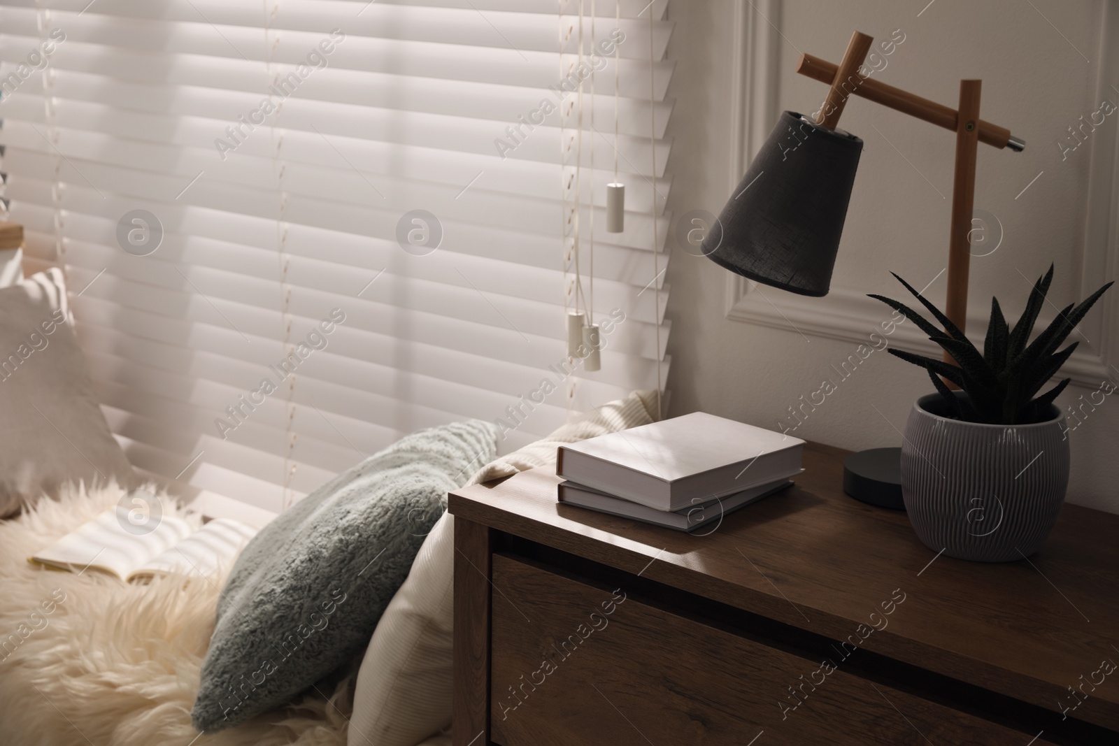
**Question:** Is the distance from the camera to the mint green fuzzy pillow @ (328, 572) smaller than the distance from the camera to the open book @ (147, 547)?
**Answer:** yep

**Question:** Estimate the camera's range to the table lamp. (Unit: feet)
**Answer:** approximately 3.8 feet

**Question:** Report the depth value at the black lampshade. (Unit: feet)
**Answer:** approximately 3.8 feet

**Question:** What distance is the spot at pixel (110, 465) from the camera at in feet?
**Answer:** approximately 6.6 feet

